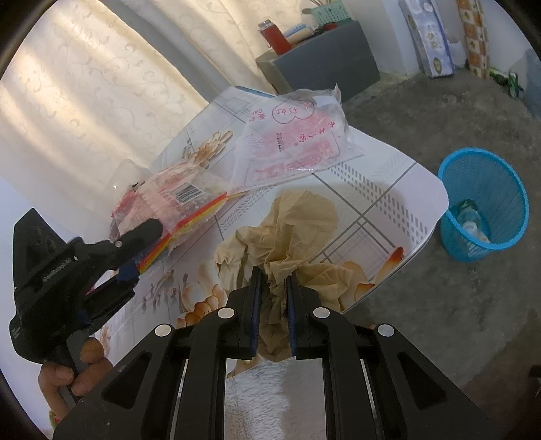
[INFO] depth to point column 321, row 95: 17.7 centimeters
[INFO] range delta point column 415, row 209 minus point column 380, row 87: -71.7 centimeters
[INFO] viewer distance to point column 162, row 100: 77.8 centimeters
